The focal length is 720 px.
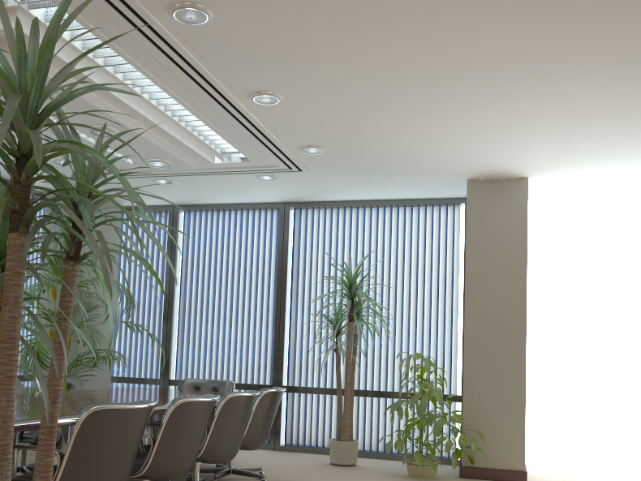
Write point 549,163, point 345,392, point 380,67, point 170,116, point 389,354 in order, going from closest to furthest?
point 380,67
point 170,116
point 549,163
point 345,392
point 389,354

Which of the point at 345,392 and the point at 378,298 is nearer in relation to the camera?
the point at 345,392

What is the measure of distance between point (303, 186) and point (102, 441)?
16.1 ft

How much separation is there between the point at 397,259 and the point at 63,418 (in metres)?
5.34

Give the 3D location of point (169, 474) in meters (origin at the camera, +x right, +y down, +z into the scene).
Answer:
(-0.95, 1.48, 4.39)

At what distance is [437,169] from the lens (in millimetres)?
7234

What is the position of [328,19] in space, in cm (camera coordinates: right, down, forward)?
(4, -124, 414)

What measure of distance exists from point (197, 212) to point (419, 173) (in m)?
3.26

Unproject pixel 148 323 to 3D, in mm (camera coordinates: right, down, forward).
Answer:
(-2276, 1091, 9297)

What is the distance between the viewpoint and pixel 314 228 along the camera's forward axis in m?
8.92

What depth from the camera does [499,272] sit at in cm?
733

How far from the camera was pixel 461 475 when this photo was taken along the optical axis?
707cm

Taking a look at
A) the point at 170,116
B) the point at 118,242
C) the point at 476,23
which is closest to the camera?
the point at 476,23

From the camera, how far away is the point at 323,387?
852cm

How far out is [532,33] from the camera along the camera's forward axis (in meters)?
4.27

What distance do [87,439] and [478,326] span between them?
15.3 ft

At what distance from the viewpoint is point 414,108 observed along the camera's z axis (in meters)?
5.53

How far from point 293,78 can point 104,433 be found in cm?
270

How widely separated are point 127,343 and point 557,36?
268 inches

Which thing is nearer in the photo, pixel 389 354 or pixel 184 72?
pixel 184 72

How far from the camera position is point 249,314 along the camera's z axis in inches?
353

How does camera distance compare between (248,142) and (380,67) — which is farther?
(248,142)

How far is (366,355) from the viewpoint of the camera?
852 centimetres
